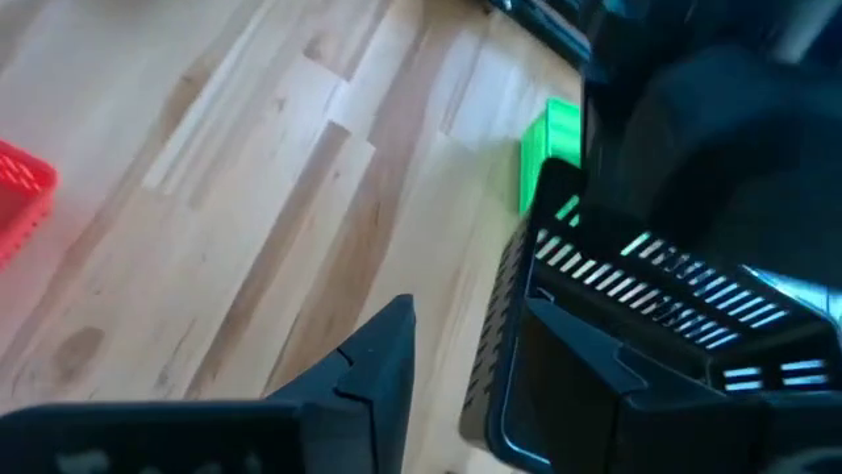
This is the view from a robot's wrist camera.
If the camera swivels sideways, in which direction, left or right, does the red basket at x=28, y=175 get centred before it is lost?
Left
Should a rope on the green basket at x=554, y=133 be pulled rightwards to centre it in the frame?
No
